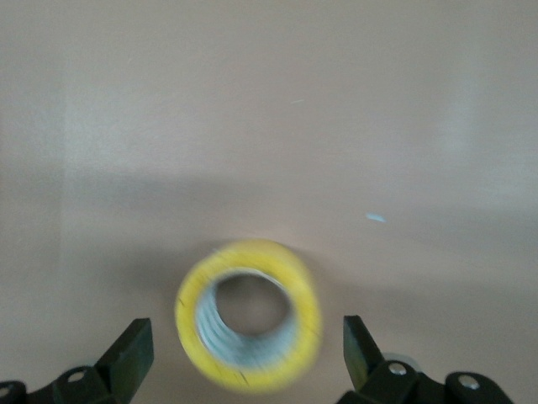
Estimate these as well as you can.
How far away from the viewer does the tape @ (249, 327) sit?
11.6 inches.

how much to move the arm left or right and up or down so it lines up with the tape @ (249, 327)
Left by 0.3 inches, down by 2.7 inches.

